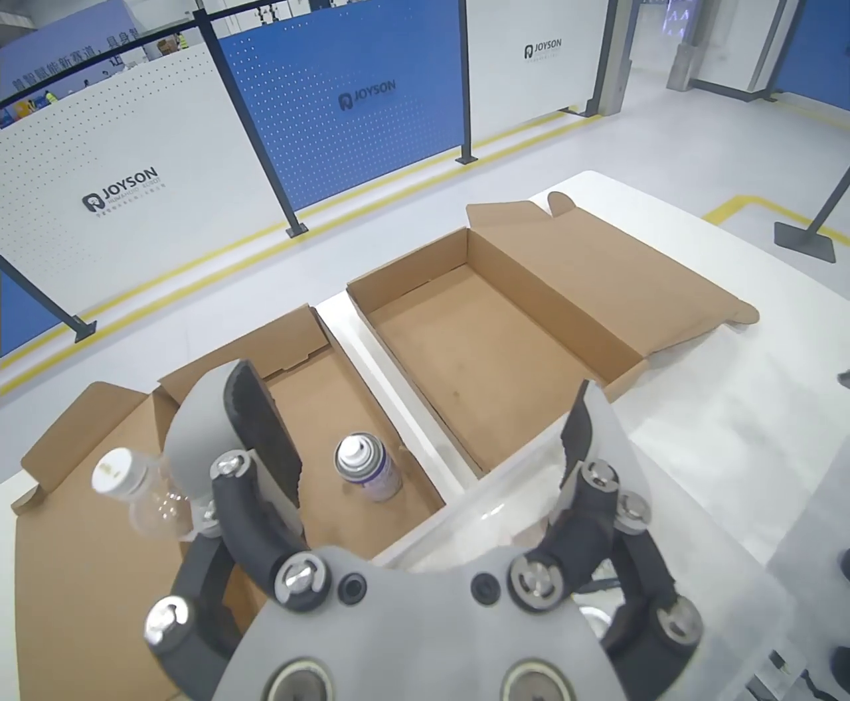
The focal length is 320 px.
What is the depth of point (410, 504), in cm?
33.2
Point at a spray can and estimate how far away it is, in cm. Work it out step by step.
Location: (368, 467)
Edge pixels: (352, 484), (386, 449)
Apparent span = √((386 - 352)² + (484 - 449)²) = 49 px
Real span ≈ 4.0 cm
Distance = focal length · real span / apparent span = 320 · 4.0 / 49 = 26.1 cm
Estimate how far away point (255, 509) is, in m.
0.076
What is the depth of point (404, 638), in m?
0.052
